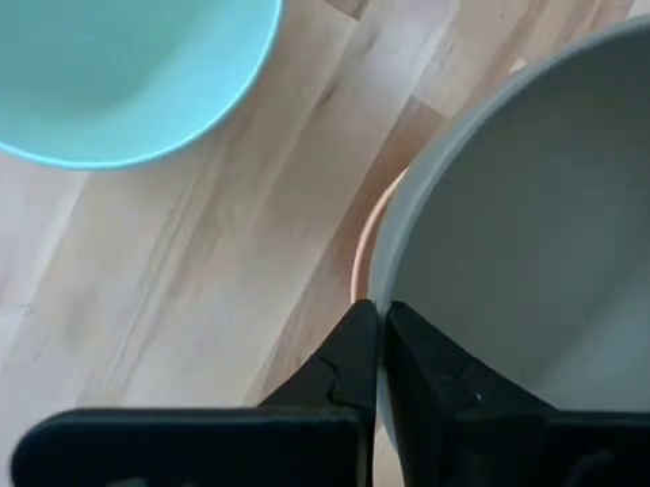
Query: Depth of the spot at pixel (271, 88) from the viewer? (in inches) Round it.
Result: The range from the camera to the spot at pixel (271, 88) is 10 in.
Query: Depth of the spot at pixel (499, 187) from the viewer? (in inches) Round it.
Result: The range from the camera to the spot at pixel (499, 187) is 5 in.
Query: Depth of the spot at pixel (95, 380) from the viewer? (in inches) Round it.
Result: The range from the camera to the spot at pixel (95, 380) is 11 in.
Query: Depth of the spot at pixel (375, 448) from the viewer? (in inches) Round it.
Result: The range from the camera to the spot at pixel (375, 448) is 11 in.
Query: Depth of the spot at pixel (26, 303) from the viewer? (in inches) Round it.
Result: The range from the camera to the spot at pixel (26, 303) is 10 in.
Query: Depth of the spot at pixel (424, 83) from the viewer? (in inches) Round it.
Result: The range from the camera to the spot at pixel (424, 83) is 10 in.
